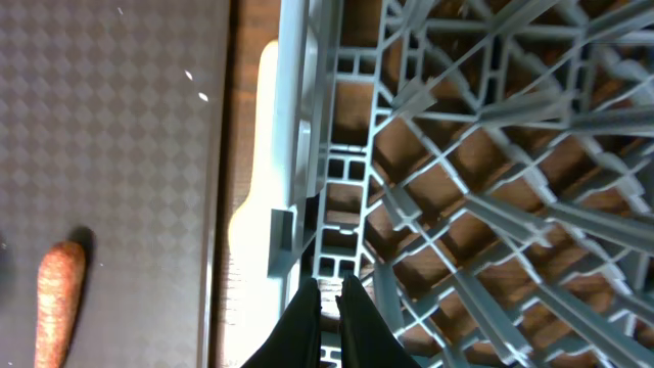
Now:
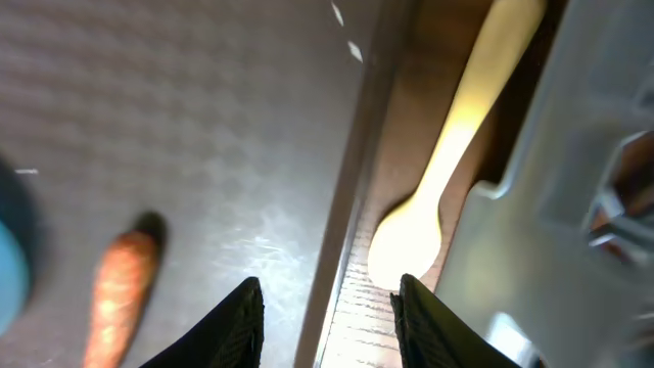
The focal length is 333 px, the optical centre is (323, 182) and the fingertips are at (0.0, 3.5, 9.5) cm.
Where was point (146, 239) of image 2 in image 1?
[75, 246]
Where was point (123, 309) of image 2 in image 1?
[58, 301]
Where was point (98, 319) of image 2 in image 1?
[40, 311]
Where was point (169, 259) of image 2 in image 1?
[96, 260]
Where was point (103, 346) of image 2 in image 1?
[46, 335]
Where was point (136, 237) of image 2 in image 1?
[67, 245]
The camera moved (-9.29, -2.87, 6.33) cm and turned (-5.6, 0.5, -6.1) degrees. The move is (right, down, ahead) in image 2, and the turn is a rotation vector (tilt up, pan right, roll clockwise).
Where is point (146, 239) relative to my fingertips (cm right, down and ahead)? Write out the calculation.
Same point in image 1: (75, 246)
Lens distortion: small
With the camera's turn undone = (75, 246) rotated by (5.6, -0.5, 6.1) degrees = (69, 187)
Parallax in x = 69 - 146 = -77 px
Pixels from centre = 69 - 323 = -254 px
Depth = (focal length × move right - pixels from centre × move ahead) / parallax = (333 × (-9.29) - (-254) × 6.33) / (-77) = (-3093.57 - (-1607.82)) / (-77) = -1485.75 / (-77) = 19.3 cm
Right of the camera = (x - centre x) × depth / focal length = (146 - 323) × 19.3 / 333 = -10.3 cm
Down from the camera = (y - centre y) × depth / focal length = (239 - 182) × 19.3 / 333 = 3.3 cm
From the fingertips = (right, down, depth) - fingertips = (-10.3, 3.3, 19.3) - (0.0, 3.5, 9.5) = (-10.3, -0.2, 9.8) cm
Between the fingers? no
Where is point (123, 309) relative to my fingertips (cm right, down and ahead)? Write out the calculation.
Same point in image 1: (58, 301)
Lens distortion: small
With the camera's turn undone = (58, 301) rotated by (5.6, -0.5, 6.1) degrees = (51, 238)
Parallax in x = 51 - 123 = -72 px
Pixels from centre = 51 - 323 = -272 px
Depth = (focal length × move right - pixels from centre × move ahead) / parallax = (333 × (-9.29) - (-272) × 6.33) / (-72) = (-3093.57 - (-1721.76)) / (-72) = -1371.81 / (-72) = 19.1 cm
Right of the camera ≈ -11.7 cm
Down from the camera ≈ 7.3 cm
From the fingertips = (right, down, depth) - fingertips = (-11.7, 7.3, 19.1) - (0.0, 3.5, 9.5) = (-11.7, 3.8, 9.6) cm
Between the fingers? no
